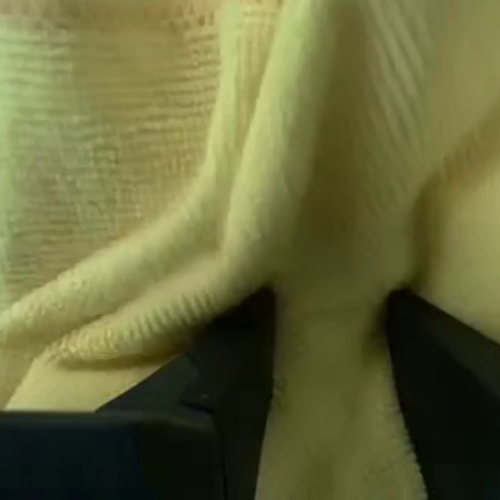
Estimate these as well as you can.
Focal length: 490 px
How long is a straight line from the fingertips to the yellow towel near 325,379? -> The yellow towel near 325,379 is 15 mm away.
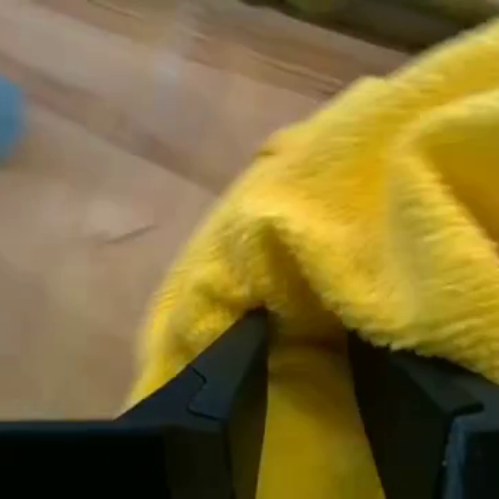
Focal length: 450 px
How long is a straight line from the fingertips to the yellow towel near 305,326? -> The yellow towel near 305,326 is 12 mm away.
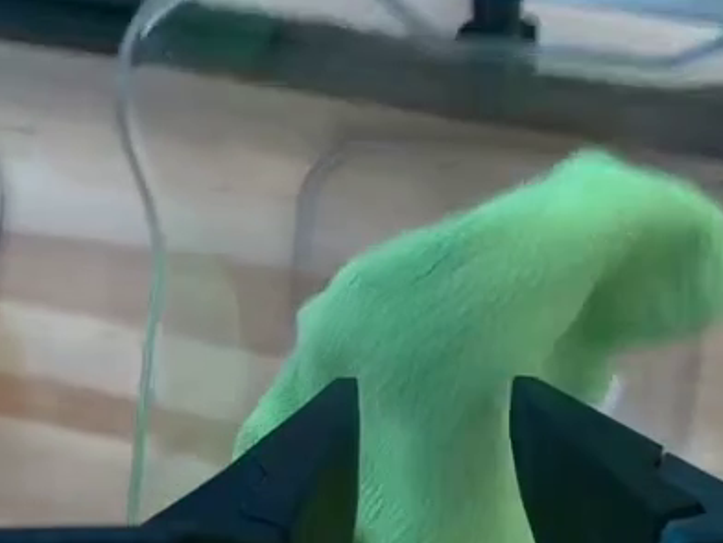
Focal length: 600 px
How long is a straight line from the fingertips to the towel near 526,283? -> The towel near 526,283 is 32 mm away.
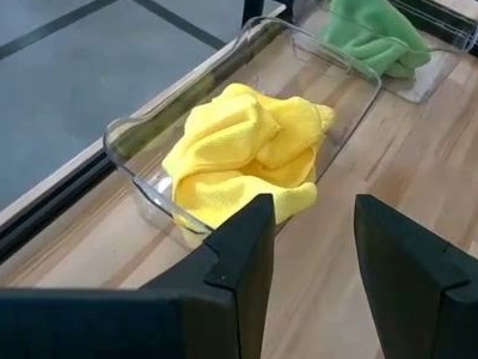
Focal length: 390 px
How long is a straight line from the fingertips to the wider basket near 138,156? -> The wider basket near 138,156 is 370 mm away.
